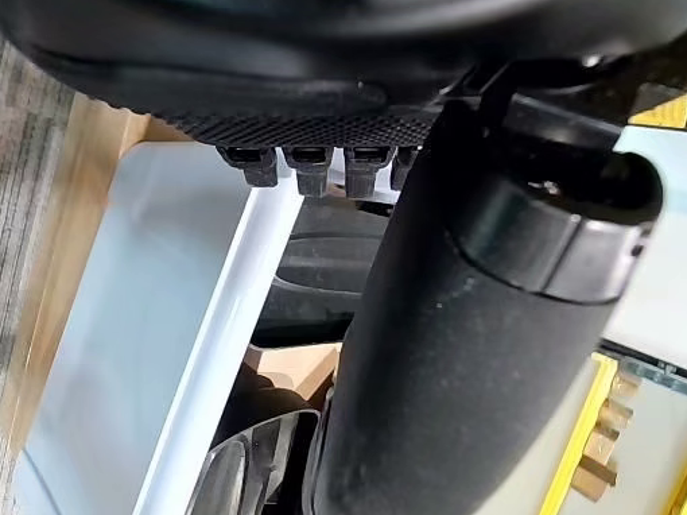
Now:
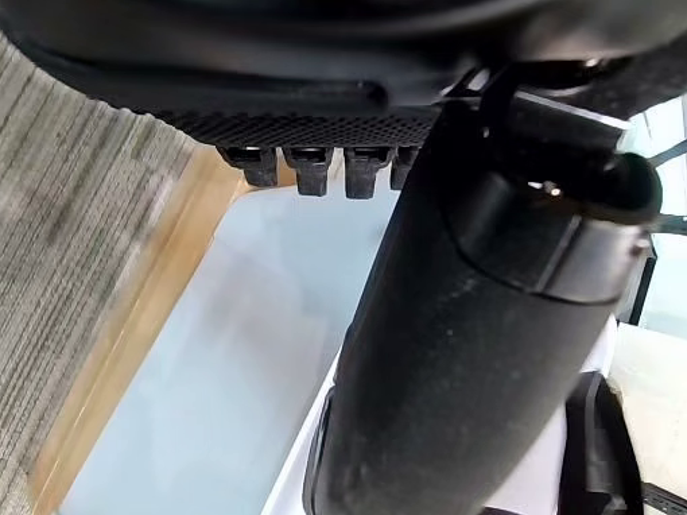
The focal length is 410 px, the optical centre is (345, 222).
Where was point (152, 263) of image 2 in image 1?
[63, 215]
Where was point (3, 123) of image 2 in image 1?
out of view
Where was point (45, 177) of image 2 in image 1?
out of view
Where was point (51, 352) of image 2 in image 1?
out of view
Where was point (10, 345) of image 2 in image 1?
out of view
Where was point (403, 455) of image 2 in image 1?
on the gripper
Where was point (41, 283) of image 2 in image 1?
out of view
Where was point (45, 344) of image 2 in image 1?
out of view
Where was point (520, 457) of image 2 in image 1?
on the gripper
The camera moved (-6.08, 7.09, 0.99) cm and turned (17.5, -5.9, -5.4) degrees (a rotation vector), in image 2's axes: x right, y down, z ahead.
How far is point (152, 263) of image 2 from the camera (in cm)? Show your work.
Same point in image 1: (63, 215)
Lens distortion: small
With the camera's turn undone = (63, 215) rotated by (-17.5, 5.9, 5.4) degrees = (110, 315)
Parallax in y = 315 - 263 = 52 px
Pixels from centre = 315 - 222 = 93 px
Depth = (focal length × move down - pixels from centre × move ahead) / parallax = (410 × 7.09 - 93 × 0.99) / 52 = (2906.9 - 92.07) / 52 = 2814.83 / 52 = 54.1 cm
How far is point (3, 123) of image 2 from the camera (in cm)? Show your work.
Same point in image 1: out of view, so can't triangulate
Depth by eye ≈ 45.1 cm
